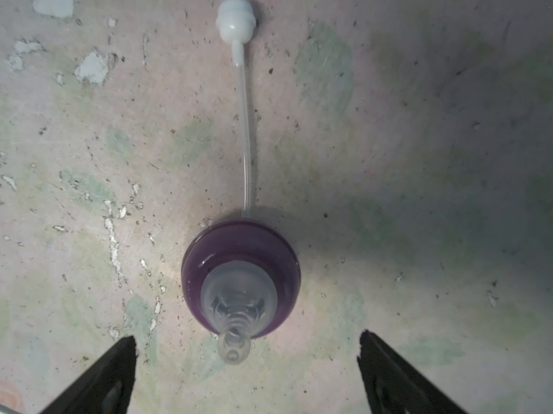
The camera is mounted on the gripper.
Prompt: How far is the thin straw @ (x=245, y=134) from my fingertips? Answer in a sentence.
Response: It measures 98 mm.

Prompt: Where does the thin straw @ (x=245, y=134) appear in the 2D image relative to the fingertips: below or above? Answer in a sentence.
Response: The thin straw @ (x=245, y=134) appears above the fingertips in the 2D image.

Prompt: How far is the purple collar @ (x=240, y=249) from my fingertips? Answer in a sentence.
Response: It measures 40 mm.

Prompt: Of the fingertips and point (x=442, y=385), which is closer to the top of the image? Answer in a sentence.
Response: The fingertips are closer to the top edge than point (x=442, y=385).

